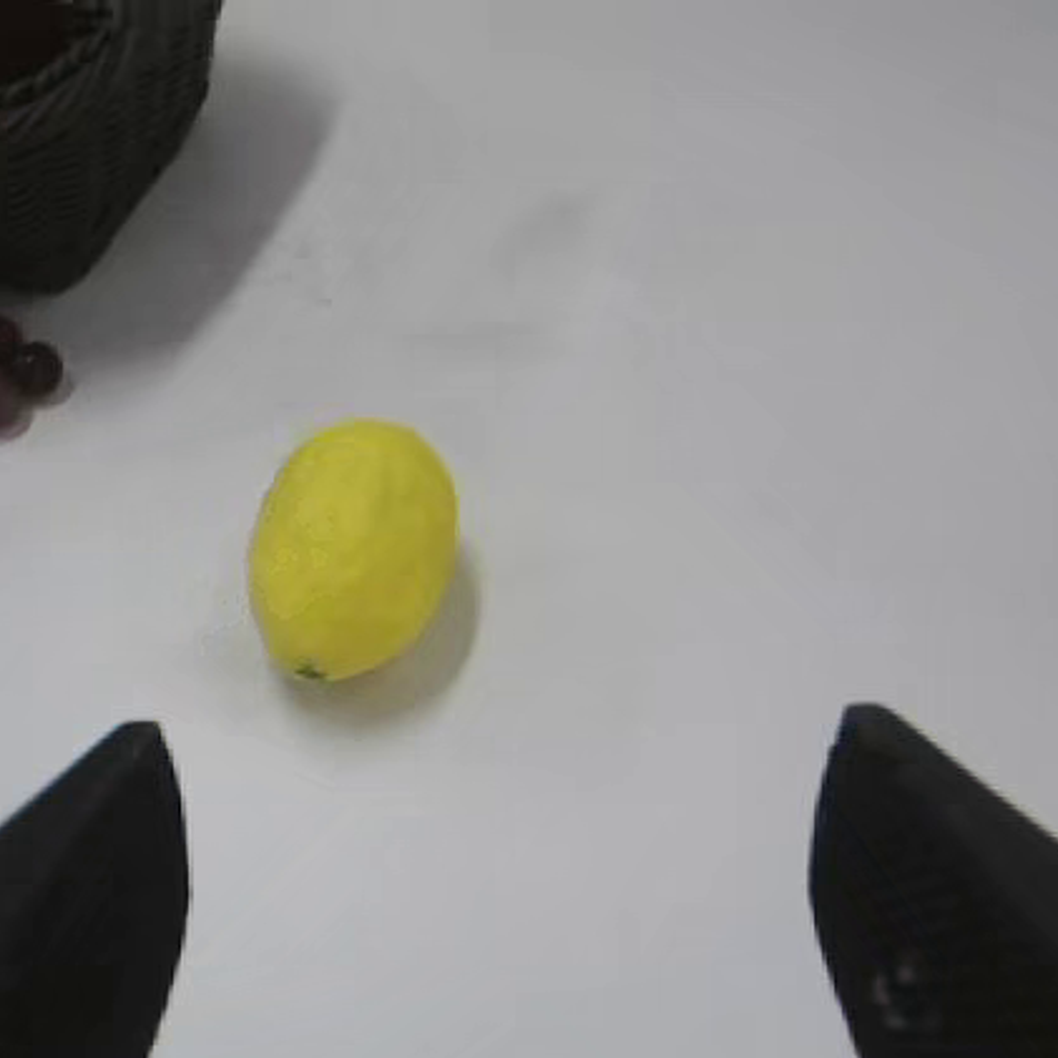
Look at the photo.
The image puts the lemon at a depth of 32.6 cm.
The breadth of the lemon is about 5.8 cm.
